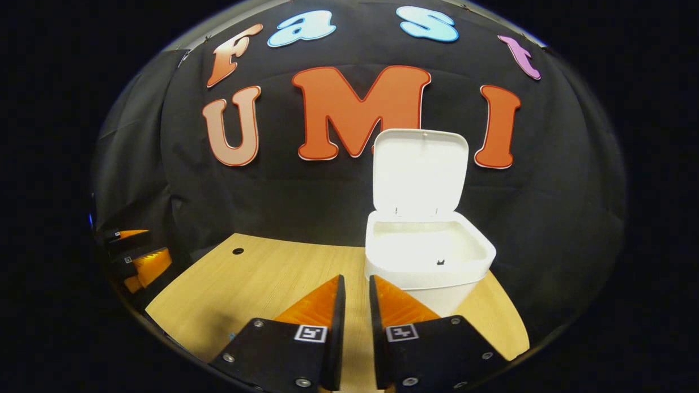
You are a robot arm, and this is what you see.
### Give the depth of the spot at x=345, y=111 relative to the camera. Measure in centimeters. A rough figure will do.
40 cm.

### Please tell me the depth of the spot at x=451, y=197 as seen from the camera. Measure in centimeters. A rough figure will do.
34 cm.

### Is the spot at x=347, y=86 less than 20 cm out from the lens? Return a boolean.
False

### Estimate the camera's range to the spot at x=380, y=334. Measure in centimeters. A rough figure will do.
6 cm.

### How far away does the spot at x=236, y=128 sit from the point where this was shot? Measure in centimeters. A rough figure will do.
46 cm.

